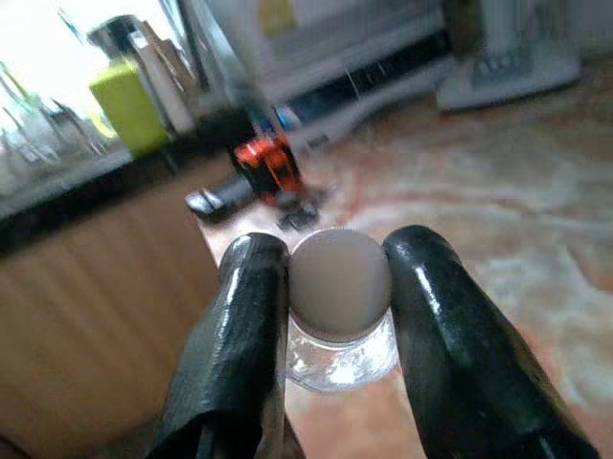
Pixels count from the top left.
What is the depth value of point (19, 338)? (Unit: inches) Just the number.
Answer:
40.3
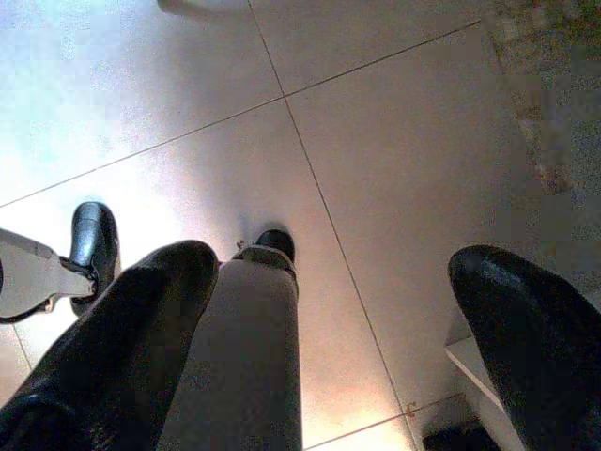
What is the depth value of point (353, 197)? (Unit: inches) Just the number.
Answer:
23.7
